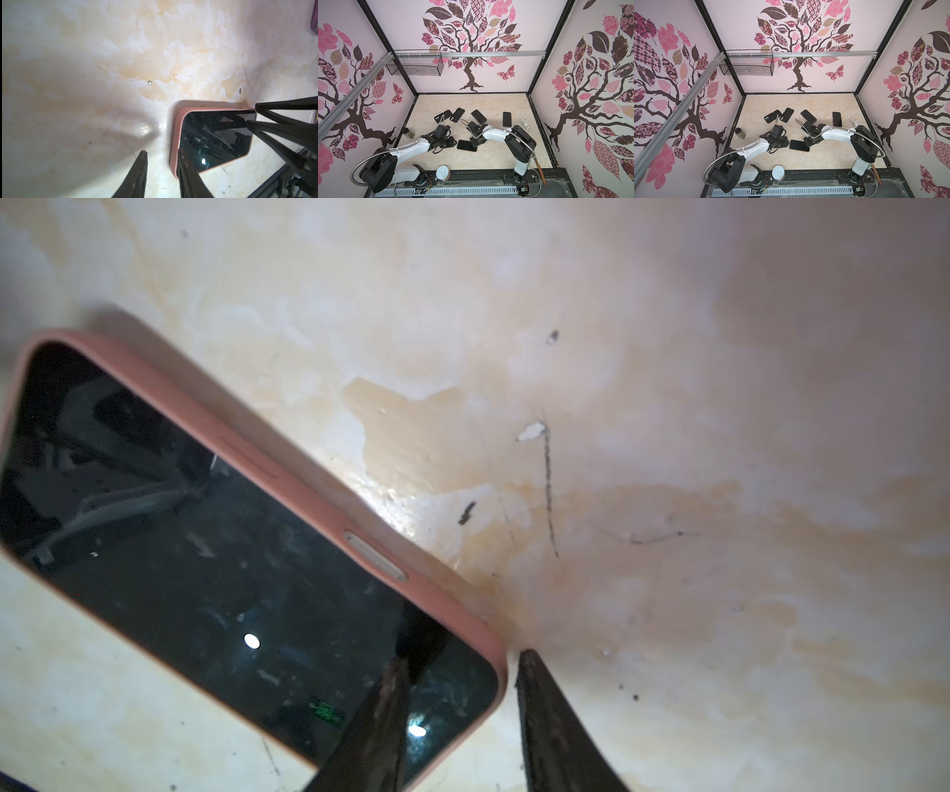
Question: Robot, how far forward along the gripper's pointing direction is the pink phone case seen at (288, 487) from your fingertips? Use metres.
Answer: 0.018 m

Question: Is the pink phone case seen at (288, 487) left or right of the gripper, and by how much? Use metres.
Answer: left by 0.045 m

